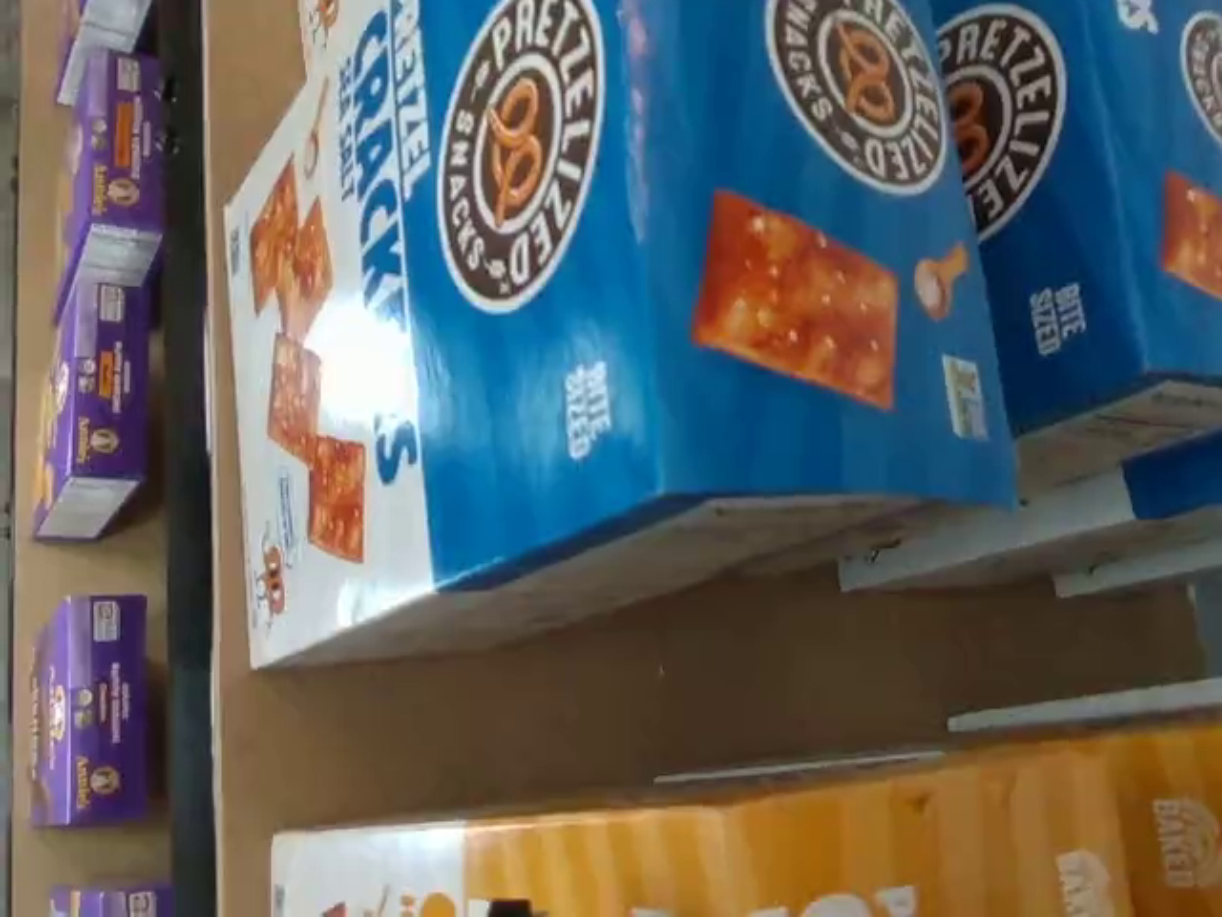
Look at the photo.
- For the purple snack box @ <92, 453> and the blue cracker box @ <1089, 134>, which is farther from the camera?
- The farther one is the purple snack box.
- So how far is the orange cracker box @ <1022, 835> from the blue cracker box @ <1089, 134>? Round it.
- approx 15 cm
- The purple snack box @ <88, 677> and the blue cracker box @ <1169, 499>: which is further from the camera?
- My answer is the purple snack box.
